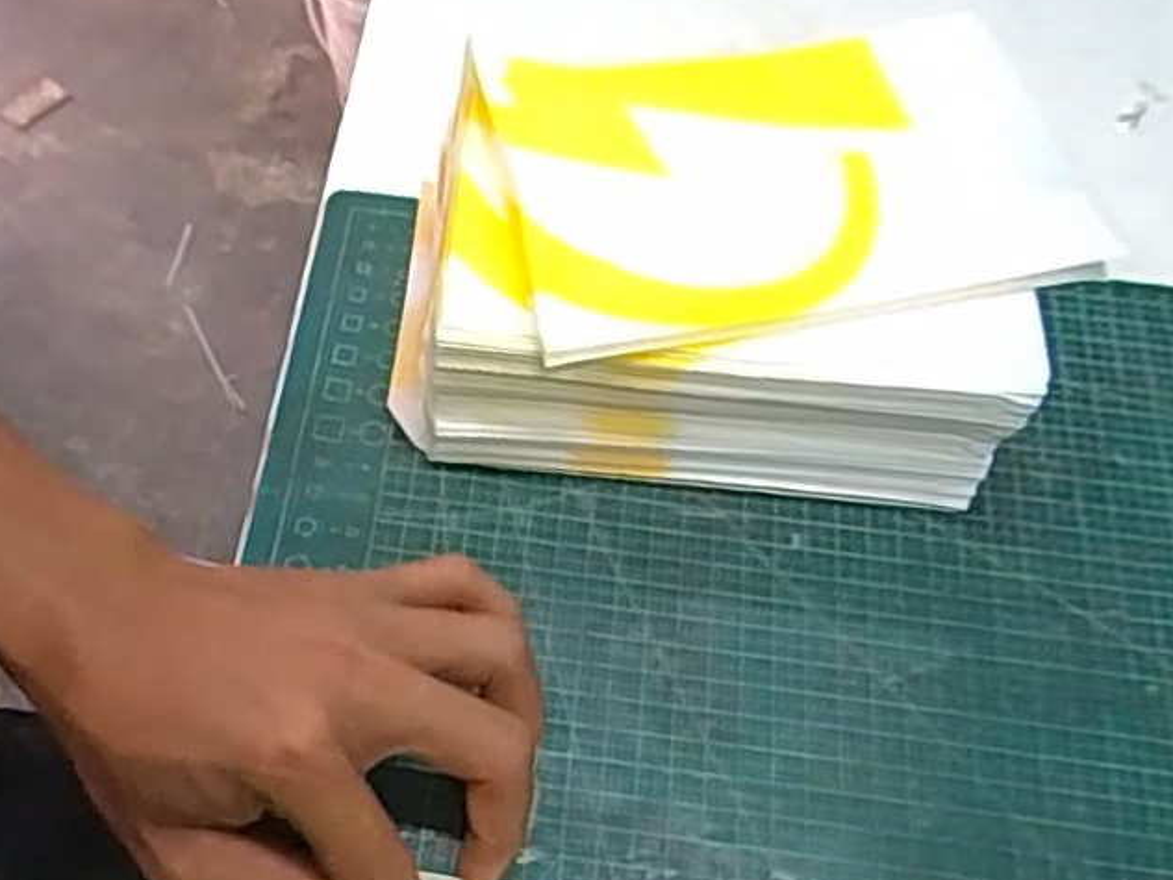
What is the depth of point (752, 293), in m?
0.344
